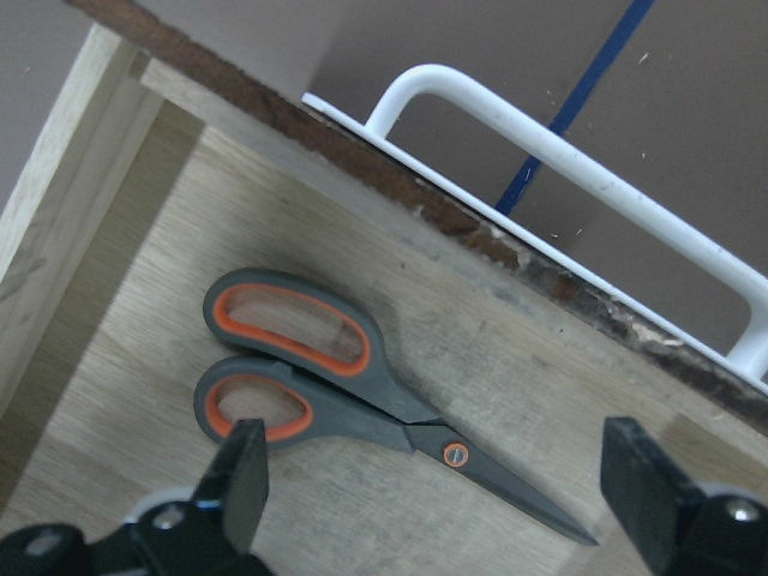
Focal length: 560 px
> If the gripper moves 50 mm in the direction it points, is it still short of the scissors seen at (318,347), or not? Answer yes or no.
Yes.
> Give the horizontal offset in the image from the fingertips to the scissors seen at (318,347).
Left: 44 mm.
